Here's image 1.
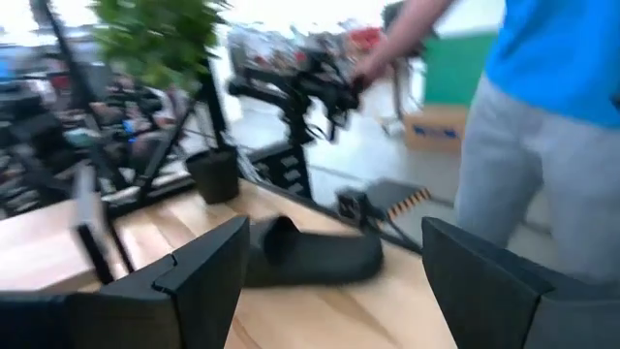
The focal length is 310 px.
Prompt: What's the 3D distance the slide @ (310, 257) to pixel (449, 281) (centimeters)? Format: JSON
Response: {"estimate_cm": 31.9}

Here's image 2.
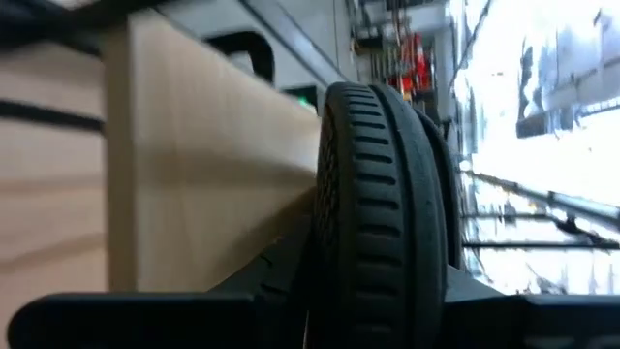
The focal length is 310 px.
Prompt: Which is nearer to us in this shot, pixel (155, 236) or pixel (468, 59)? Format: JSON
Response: {"estimate": "pixel (155, 236)"}

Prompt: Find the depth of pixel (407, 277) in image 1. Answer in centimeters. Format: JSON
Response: {"estimate_cm": 35.5}

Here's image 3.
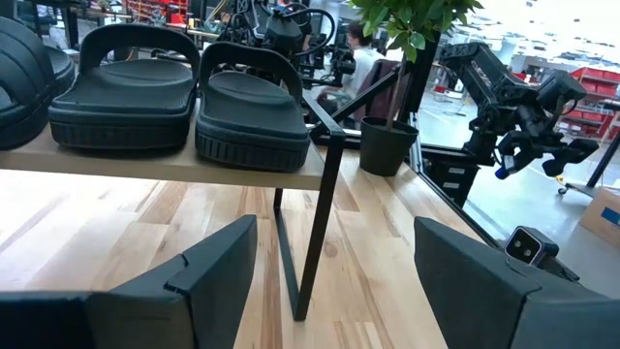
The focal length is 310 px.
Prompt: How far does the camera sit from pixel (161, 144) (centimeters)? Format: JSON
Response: {"estimate_cm": 21.4}

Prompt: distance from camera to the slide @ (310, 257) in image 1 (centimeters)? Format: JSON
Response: {"estimate_cm": 39.3}

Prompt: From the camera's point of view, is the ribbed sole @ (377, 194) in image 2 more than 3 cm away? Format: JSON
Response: {"estimate": true}

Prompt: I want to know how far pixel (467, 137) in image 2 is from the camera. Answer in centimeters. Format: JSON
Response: {"estimate_cm": 490.6}

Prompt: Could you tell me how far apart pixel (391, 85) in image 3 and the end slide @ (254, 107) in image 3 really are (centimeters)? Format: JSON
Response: {"estimate_cm": 56.0}

